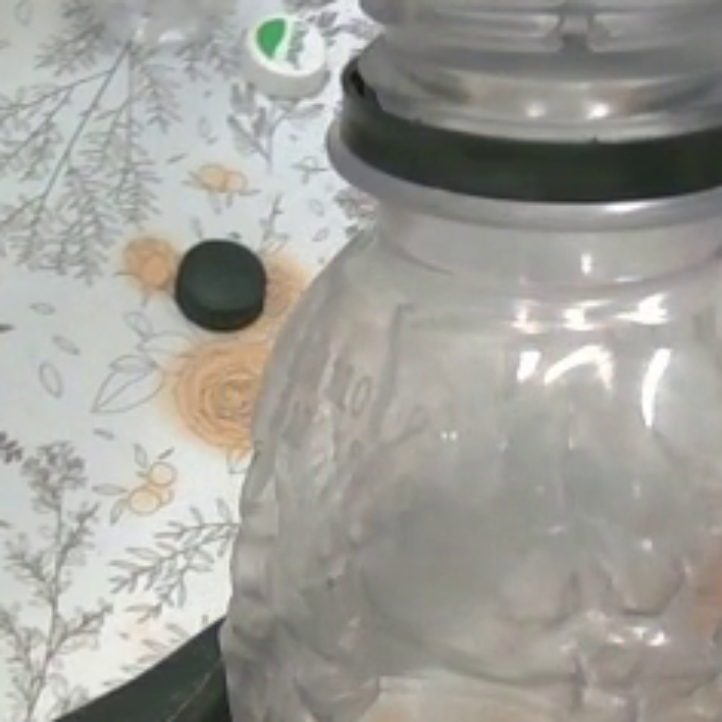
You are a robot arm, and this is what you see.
A card covers exactly one half of the image, right or left. Which half must it be if the black cap at (218, 279) is hidden?
left
Suppose a half-photo thumbnail must exclude the black cap at (218, 279). Which half, left or right, should it show?
right
